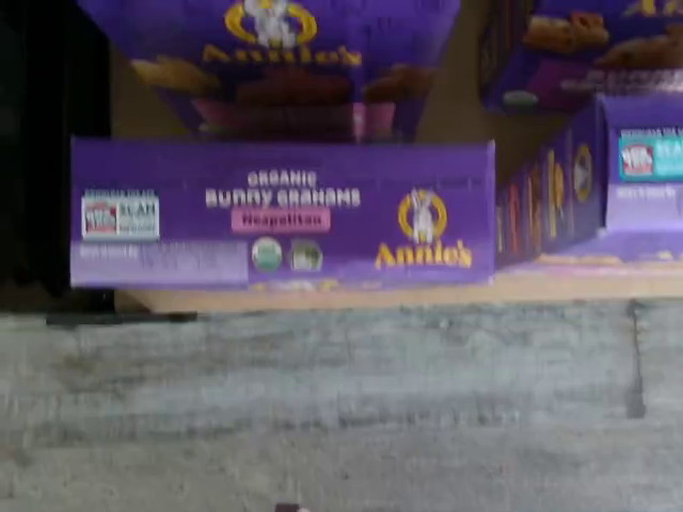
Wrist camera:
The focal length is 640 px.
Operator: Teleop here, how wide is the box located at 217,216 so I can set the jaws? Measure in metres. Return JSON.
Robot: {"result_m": 0.047}
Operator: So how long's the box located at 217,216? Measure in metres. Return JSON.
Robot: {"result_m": 0.135}
